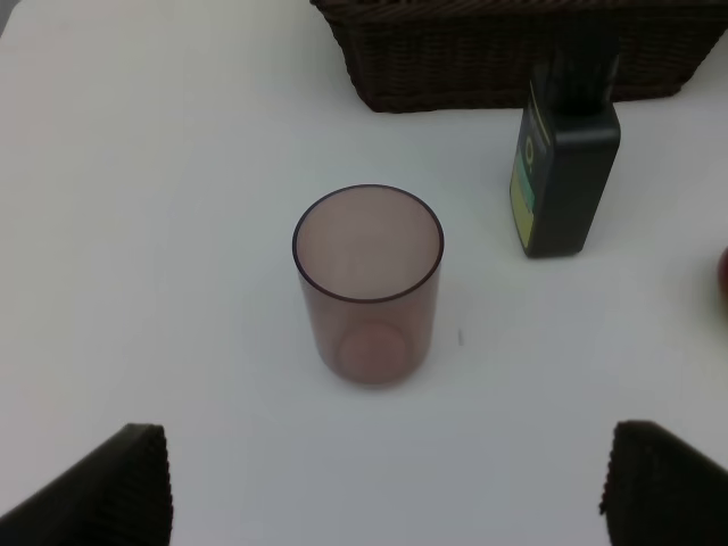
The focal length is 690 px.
> To crop the mauve cup out of this picture while leaving the dark bottle located at x=570, y=135 in, which edge, left or right, should the crop come from?
left
> If the image were rotated 90 degrees counterclockwise, would the dark bottle located at x=570, y=135 be above or below the mauve cup?
above
